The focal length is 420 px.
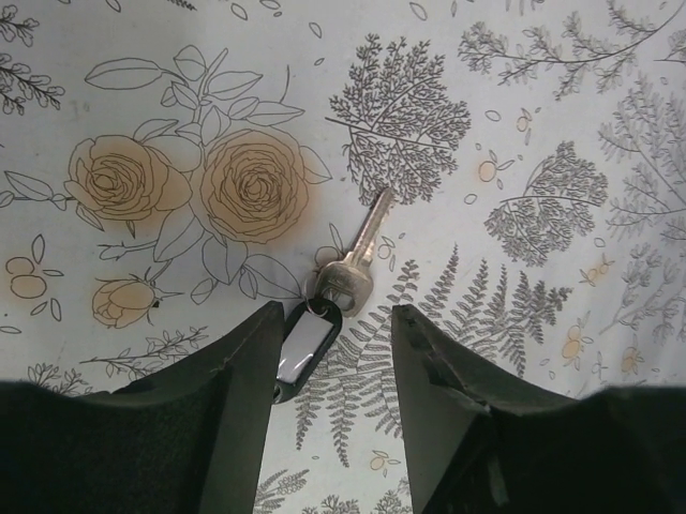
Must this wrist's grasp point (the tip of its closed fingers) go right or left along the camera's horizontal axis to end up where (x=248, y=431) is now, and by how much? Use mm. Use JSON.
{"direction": "left", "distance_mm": 19}

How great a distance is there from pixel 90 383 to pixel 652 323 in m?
0.30

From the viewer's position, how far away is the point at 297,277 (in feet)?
0.52

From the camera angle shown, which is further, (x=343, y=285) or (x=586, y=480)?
(x=343, y=285)

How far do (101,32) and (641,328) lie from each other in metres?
0.30

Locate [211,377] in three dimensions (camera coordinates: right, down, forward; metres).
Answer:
(-0.026, 0.023, 0.082)

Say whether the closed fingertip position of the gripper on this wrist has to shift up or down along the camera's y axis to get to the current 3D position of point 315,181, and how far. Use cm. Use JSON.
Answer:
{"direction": "up", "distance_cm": 4.8}

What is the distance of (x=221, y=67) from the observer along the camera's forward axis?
12.9cm

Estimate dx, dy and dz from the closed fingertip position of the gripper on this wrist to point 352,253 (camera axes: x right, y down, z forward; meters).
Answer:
(0.006, -0.022, 0.014)

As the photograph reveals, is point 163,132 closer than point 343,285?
Yes

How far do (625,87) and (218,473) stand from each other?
0.23 meters

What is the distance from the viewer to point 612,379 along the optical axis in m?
0.26

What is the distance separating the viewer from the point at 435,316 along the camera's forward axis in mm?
188

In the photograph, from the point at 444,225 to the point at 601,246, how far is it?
0.341 feet

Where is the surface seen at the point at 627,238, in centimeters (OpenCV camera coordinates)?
(15.4, -1.3, 22.6)

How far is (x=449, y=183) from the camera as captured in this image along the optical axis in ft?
0.56

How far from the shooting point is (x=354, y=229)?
16.1 cm

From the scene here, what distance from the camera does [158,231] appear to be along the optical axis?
13.4 cm

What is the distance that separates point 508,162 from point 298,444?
6.00 inches

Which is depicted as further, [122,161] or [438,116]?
[438,116]

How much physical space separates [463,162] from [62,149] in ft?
0.46

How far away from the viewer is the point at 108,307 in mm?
135

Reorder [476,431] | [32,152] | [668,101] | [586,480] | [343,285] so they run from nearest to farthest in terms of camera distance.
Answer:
[586,480] < [476,431] < [32,152] < [343,285] < [668,101]

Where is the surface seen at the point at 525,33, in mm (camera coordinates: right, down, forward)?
(73, -93, 167)

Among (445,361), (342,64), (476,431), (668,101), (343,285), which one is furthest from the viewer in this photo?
(668,101)

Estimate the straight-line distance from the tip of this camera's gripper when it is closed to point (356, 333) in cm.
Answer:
2.8

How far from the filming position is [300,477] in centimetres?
18.3
